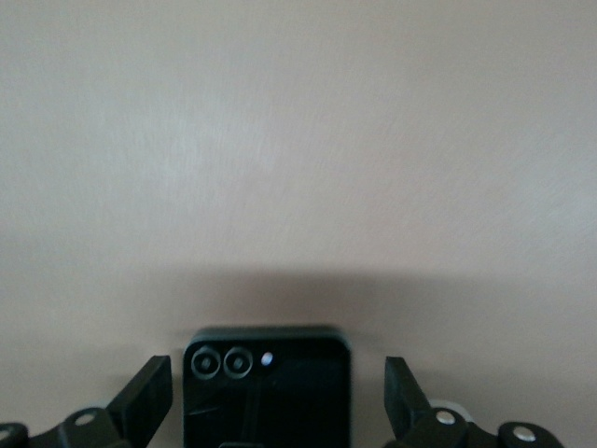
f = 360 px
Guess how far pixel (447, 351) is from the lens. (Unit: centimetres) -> Roughly 17.0 cm.
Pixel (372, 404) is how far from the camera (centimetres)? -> Roughly 16.8 cm.
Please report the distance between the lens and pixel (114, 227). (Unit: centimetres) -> Roughly 16.1 cm.
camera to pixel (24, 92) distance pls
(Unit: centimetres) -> Roughly 15.8 cm.
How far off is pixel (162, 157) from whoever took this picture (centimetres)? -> Roughly 16.1 cm.
